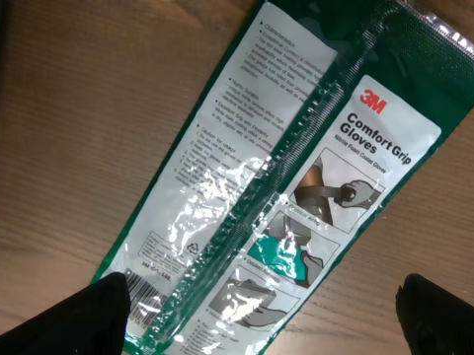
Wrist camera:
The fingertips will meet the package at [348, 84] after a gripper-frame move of 2 inches right, 2 inches up and 5 inches forward.
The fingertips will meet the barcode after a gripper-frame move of 3 inches left, 5 inches down and 4 inches forward.
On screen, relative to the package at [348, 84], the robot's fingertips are lower.
